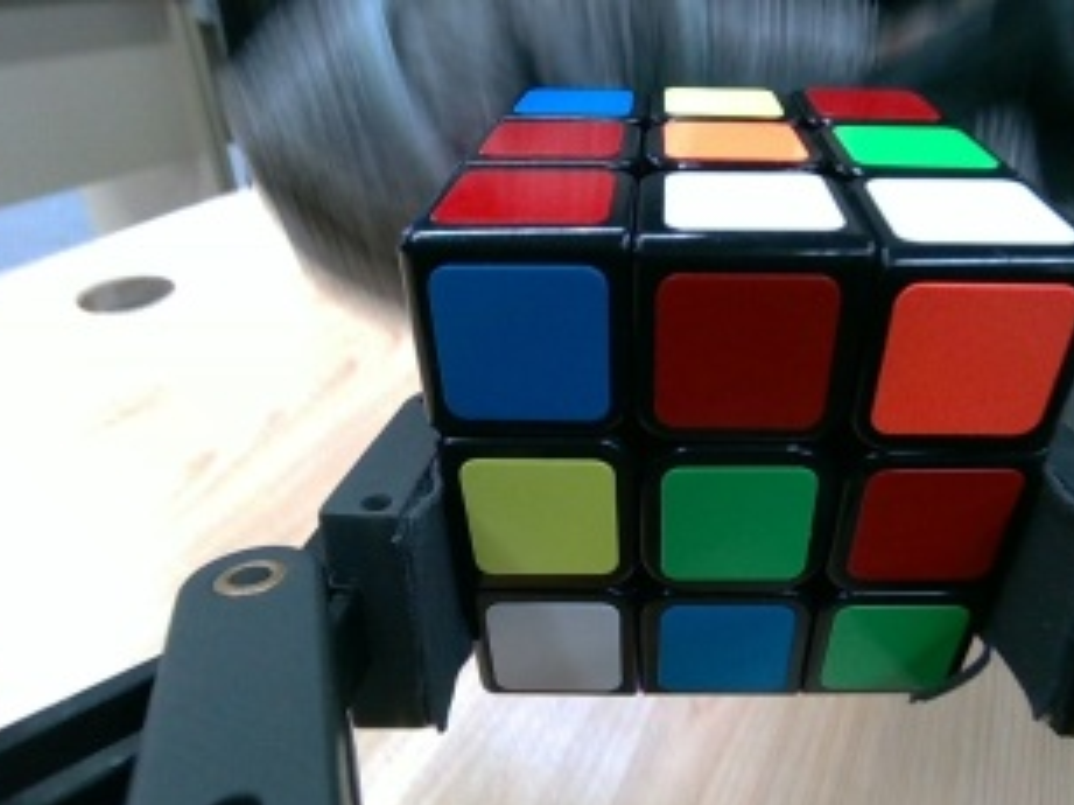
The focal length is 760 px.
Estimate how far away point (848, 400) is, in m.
0.08
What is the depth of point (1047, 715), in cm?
8.0
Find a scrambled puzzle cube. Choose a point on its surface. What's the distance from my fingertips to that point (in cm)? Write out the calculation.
Where the fingertips would meet: pixel (699, 432), depth ~ 11.2 cm
Scrambled puzzle cube: pixel (743, 397), depth ~ 7.7 cm
Forward = object depth - fingertip depth = 7.7 - 11.2 = -3.5 cm
Right of the fingertips ~ 0.1 cm
Down from the fingertips ~ -0.4 cm
Total distance = sqrt(forward**2 + right**2 + down**2) = sqrt((-3.5)**2 + 0.1**2 + (-0.4)**2) = 3.5 cm
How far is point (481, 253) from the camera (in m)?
0.07
